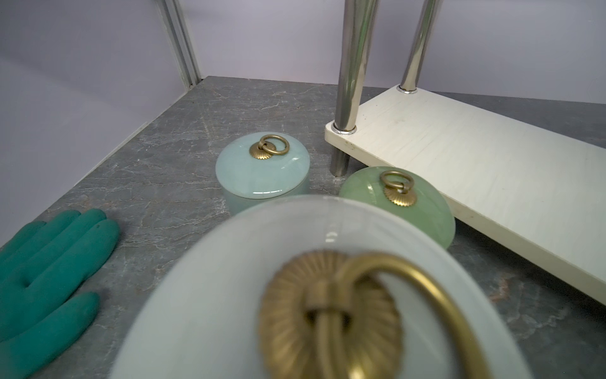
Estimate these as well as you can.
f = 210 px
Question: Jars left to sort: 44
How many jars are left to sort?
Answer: There are 44 jars left to sort.

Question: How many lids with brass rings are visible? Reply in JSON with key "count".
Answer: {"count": 3}

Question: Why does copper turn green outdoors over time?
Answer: Copper reacts with oxygen, moisture and other substances in the air to form a green coating called patina.

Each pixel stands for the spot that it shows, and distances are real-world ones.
Question: Determine the distance from pixel column 296, row 31 to pixel column 366, row 156.
Answer: 39.7 cm.

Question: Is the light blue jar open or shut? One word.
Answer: Shut

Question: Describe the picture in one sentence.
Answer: Three lidded jars with brass rings stand on a grey marbled surface, with a teal glove on the left and a white shelf with metal posts on the right.

